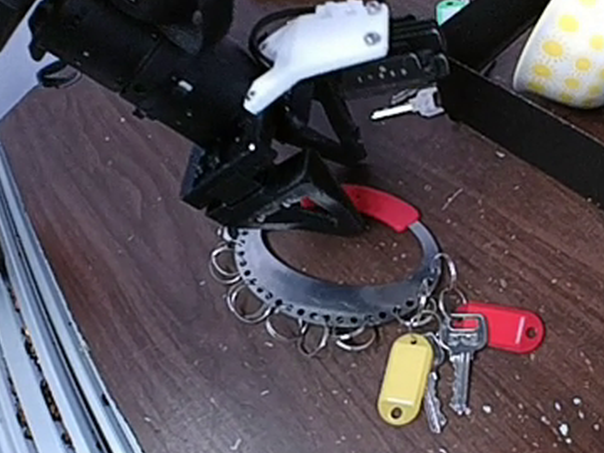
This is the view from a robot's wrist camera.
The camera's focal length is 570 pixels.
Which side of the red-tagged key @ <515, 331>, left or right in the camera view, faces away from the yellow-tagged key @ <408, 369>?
right
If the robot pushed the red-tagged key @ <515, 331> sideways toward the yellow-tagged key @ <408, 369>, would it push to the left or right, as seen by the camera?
left
